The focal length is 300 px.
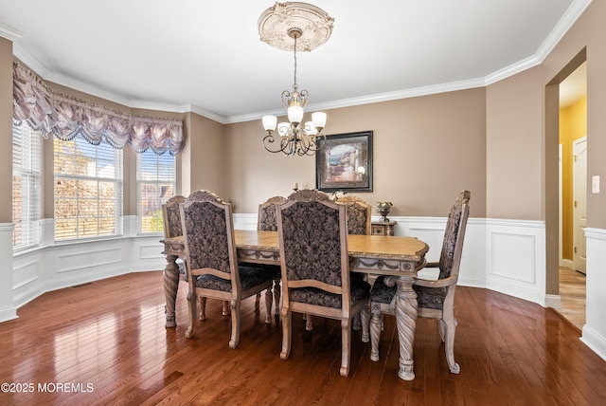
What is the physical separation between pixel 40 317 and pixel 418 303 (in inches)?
133

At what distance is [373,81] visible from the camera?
391 centimetres

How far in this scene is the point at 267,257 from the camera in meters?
2.24

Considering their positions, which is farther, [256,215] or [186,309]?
[256,215]

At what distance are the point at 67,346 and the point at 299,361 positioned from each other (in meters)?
1.75

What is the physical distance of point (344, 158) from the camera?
462 cm

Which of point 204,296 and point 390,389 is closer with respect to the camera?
point 390,389

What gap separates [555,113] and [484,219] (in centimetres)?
138

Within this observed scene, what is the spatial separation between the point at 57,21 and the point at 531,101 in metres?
4.81

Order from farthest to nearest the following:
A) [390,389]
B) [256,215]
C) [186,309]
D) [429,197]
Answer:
1. [256,215]
2. [429,197]
3. [186,309]
4. [390,389]

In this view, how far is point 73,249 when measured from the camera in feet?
13.0

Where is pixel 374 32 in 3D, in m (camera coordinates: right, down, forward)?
(0.67, -1.58, 2.78)

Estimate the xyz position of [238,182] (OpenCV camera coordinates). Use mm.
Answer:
(-1197, -376, 5516)

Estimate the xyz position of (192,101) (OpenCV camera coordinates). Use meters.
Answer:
(-1.75, -1.60, 4.75)

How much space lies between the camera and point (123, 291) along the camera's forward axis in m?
3.63

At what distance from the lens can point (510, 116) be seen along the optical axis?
354cm

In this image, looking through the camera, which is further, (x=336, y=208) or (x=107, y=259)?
(x=107, y=259)

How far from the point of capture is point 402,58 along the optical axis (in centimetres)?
330

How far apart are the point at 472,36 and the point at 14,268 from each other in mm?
5143

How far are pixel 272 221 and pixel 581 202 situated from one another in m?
4.79

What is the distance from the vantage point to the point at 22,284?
321 cm

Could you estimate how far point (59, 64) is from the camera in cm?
345

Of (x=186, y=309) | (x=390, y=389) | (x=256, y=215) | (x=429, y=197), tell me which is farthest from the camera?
(x=256, y=215)
